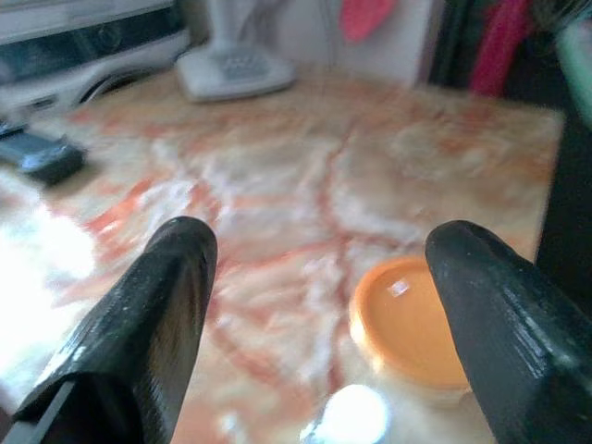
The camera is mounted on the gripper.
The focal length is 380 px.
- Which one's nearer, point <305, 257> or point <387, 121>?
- point <305, 257>
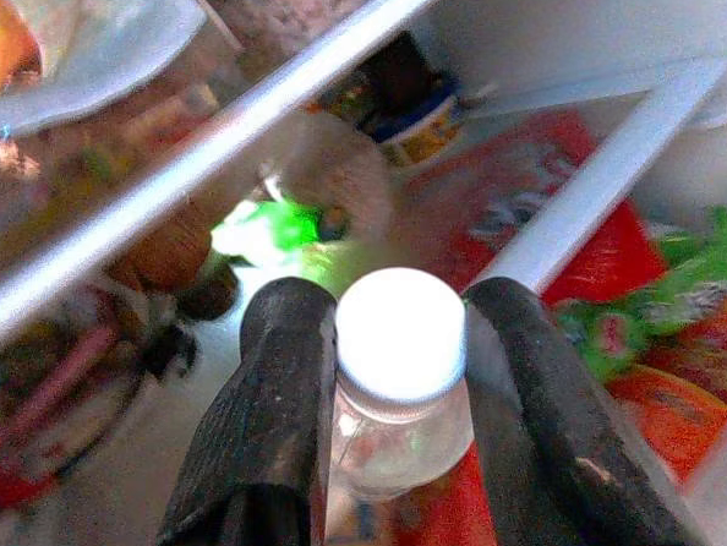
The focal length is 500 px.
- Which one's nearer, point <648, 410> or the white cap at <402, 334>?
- the white cap at <402, 334>
